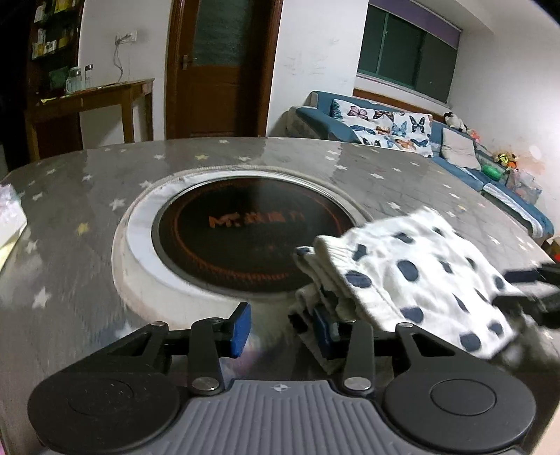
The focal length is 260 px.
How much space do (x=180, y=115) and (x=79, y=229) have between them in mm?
2164

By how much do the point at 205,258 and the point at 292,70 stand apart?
84.89 inches

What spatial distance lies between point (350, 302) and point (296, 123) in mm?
1971

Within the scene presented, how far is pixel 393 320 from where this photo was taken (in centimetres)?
12.5

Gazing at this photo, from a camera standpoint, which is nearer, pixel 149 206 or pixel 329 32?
pixel 149 206

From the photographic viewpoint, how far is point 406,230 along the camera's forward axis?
0.23 meters

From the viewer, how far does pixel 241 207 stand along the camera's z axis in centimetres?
31.2

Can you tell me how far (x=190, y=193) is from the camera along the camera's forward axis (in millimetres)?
328

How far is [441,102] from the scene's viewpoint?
2.70m

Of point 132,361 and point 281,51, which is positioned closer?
point 132,361

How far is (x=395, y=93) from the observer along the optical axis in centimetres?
245.1

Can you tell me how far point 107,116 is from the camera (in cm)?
158.7

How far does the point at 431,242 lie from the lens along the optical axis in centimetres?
22.5

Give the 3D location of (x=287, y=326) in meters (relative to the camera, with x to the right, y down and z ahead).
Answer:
(0.004, 0.058, 0.182)

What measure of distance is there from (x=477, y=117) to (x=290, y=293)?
3816 millimetres

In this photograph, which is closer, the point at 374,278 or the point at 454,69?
the point at 374,278

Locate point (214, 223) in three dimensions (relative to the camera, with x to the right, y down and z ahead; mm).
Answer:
(-73, -25, 278)

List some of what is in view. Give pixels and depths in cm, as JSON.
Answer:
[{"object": "round black cooktop", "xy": [245, 241], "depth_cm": 26.1}]
